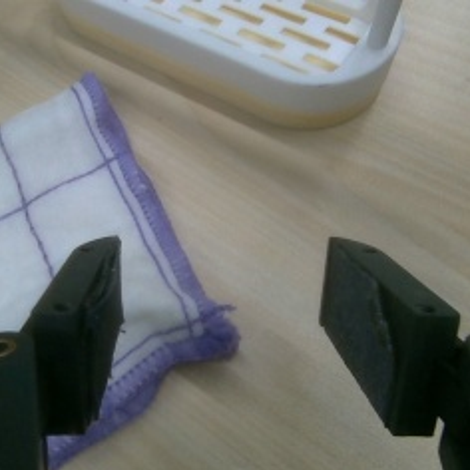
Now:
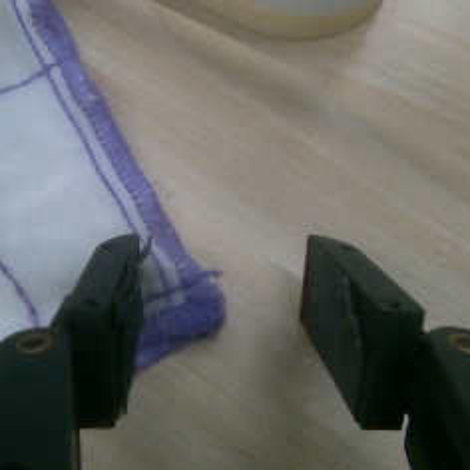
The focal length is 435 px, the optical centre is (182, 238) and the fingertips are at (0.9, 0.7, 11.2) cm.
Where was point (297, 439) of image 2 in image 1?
[306, 459]
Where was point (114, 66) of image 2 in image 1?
[159, 154]
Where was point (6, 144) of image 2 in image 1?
[76, 221]
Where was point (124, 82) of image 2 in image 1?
[167, 167]
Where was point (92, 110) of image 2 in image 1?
[143, 196]
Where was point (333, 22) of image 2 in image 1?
[335, 117]
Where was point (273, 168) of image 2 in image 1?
[287, 236]
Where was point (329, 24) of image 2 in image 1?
[332, 118]
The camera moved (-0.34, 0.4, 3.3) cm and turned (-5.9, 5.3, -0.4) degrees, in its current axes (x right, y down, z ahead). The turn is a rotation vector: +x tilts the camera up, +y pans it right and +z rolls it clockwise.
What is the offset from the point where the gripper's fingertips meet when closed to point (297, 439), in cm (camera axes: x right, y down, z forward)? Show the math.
In image 1: (306, 459)
Lens distortion: small
With the camera's turn undone = (306, 459) rotated by (5.9, -5.3, 0.4) degrees = (258, 402)
Parallax in x = 258 - 297 = -39 px
Pixels from centre = 258 - 182 = 76 px
Depth = (focal length * move right - pixels from centre * move ahead) / parallax = (435 * (-0.34) - 76 * 3.3) / (-39) = (-147.9 - 250.8) / (-39) = -398.7 / (-39) = 10.2 cm
Right of the camera = (x - centre x) * depth / focal length = (297 - 182) * 10.2 / 435 = 2.7 cm
Down from the camera = (y - centre y) * depth / focal length = (439 - 238) * 10.2 / 435 = 4.7 cm
Offset = (right, down, depth) - fingertips = (2.7, 4.7, 10.2) - (0.9, 0.7, 11.2) = (1.8, 4.0, -1.0) cm
Between the fingers? no
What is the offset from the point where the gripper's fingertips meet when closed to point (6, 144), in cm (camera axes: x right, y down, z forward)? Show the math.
In image 1: (76, 221)
Lens distortion: small
With the camera's turn undone = (76, 221) rotated by (5.9, -5.3, 0.4) degrees = (31, 174)
Parallax in y = 174 - 144 = 30 px
Pixels from centre = 174 - 238 = -64 px
Depth = (focal length * move down - pixels from centre * move ahead) / parallax = (435 * 0.4 - (-64) * 3.3) / 30 = (174 - (-211.2)) / 30 = 385.2 / 30 = 12.8 cm
Right of the camera = (x - centre x) * depth / focal length = (6 - 182) * 12.8 / 435 = -5.2 cm
Down from the camera = (y - centre y) * depth / focal length = (144 - 238) * 12.8 / 435 = -2.8 cm
Offset = (right, down, depth) - fingertips = (-5.2, -2.8, 12.8) - (0.9, 0.7, 11.2) = (-6.1, -3.5, 1.6) cm
Between the fingers? no
